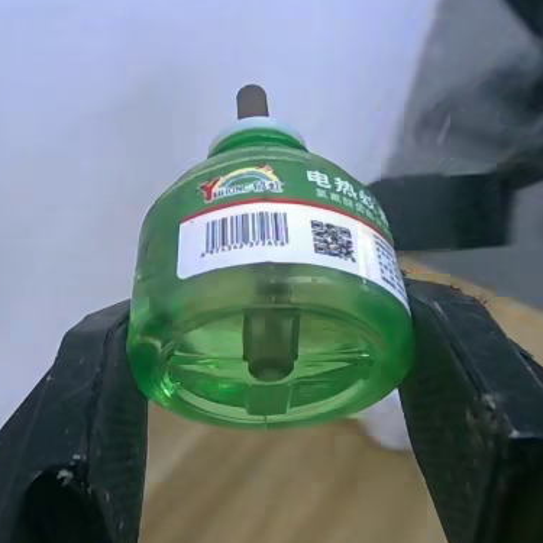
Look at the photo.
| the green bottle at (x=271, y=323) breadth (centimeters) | 4.8 |
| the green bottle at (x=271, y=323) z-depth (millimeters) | 78 |
